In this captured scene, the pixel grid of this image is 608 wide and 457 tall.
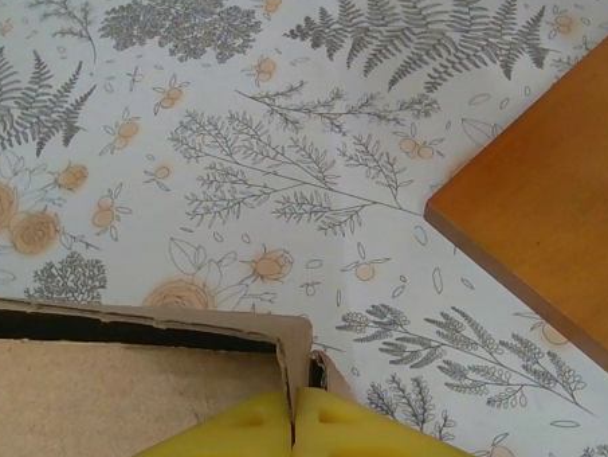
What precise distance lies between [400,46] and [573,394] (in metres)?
0.213

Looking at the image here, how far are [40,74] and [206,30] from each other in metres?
0.120

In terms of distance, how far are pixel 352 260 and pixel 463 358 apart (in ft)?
0.226

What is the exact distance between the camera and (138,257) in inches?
11.10

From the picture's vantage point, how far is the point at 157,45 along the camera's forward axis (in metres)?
0.350

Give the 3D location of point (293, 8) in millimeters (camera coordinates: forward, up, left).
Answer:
(348, 147, 7)

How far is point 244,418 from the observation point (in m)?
0.080

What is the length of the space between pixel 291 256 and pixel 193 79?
14.1 centimetres

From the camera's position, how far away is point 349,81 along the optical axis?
1.031 ft

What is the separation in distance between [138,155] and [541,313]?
23.4cm

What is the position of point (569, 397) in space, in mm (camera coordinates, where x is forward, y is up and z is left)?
(225, -71, -112)

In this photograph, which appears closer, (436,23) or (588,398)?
(588,398)

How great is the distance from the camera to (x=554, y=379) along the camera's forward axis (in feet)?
0.751

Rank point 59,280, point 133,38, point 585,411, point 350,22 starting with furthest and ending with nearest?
1. point 133,38
2. point 350,22
3. point 59,280
4. point 585,411

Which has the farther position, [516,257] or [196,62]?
[196,62]

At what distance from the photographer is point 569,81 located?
0.894 feet

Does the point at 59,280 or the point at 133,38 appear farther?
the point at 133,38

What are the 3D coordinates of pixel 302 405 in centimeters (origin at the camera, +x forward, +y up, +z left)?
(8.4, -2.8, 0.0)

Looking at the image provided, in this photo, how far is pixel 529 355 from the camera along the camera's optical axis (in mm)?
234

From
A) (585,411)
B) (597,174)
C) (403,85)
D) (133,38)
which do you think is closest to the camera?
(585,411)

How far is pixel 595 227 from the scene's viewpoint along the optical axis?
0.777ft

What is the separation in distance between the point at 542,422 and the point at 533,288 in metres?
0.056

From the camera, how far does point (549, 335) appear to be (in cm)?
23.7
